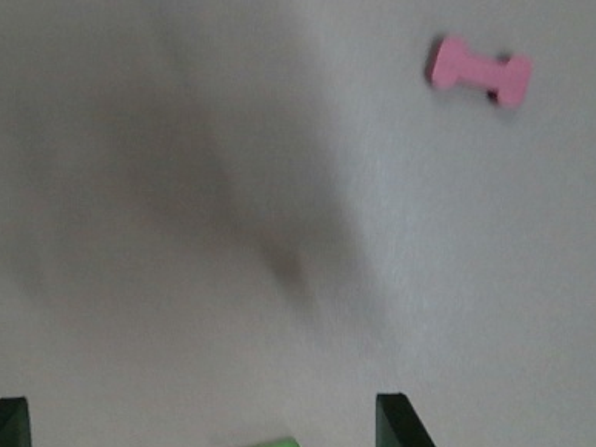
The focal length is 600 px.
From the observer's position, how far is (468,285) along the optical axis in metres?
0.22

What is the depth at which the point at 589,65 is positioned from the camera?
213 millimetres

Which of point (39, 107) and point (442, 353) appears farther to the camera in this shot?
point (442, 353)

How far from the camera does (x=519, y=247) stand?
0.22 m

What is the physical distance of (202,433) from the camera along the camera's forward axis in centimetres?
22.5

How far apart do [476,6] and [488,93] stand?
30 millimetres

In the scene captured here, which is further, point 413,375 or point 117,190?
point 413,375

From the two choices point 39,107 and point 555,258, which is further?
point 555,258

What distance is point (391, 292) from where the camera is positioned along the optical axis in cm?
22.2

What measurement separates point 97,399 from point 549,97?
0.20m

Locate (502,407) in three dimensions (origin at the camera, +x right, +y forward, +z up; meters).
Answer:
(0.076, 0.233, -0.068)

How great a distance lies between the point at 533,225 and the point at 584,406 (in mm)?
72

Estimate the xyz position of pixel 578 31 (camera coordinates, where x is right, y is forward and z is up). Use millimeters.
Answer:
(97, 211, 67)

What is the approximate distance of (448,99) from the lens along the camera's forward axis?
0.693ft

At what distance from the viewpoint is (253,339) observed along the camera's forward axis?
0.724 feet

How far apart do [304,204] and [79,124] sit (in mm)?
84

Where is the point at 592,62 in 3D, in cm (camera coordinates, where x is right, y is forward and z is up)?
(10.2, 21.3, 5.6)

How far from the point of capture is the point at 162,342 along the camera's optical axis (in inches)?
8.57

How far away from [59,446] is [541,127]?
0.693 feet

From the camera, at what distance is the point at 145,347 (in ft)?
0.71

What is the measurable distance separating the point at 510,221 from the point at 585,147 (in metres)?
0.04
